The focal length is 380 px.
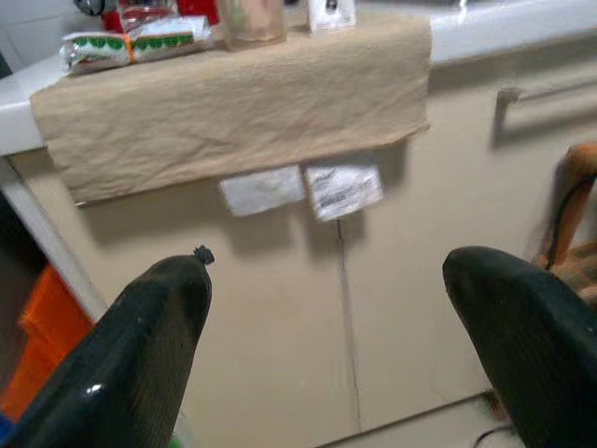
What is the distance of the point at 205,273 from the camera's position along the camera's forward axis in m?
0.097

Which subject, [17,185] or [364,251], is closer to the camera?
[17,185]

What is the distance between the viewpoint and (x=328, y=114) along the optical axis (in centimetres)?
32.2

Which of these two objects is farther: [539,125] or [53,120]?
[539,125]

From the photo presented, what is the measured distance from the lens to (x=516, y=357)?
74mm

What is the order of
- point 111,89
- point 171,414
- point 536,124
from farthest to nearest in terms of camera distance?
point 536,124
point 111,89
point 171,414

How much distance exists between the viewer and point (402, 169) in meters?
0.406

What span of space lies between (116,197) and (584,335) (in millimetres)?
356

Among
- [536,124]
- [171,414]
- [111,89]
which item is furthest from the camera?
[536,124]

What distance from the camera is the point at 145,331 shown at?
0.064 metres

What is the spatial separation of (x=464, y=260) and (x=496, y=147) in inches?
14.94

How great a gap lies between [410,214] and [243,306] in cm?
23.2

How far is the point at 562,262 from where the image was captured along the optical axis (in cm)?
52.4

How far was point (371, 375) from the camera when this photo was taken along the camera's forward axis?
24.63 inches

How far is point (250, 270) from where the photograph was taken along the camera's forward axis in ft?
1.445

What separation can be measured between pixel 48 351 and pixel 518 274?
0.467 metres

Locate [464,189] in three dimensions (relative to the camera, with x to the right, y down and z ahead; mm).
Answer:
(183, -46, 439)

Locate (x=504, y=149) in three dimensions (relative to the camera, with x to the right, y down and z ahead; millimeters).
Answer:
(220, -90, 421)

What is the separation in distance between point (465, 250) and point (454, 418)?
0.870 m

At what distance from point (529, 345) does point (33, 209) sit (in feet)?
1.338

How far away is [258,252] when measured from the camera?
42.7 centimetres

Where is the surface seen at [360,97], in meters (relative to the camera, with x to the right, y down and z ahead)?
(0.046, -0.112, 0.319)
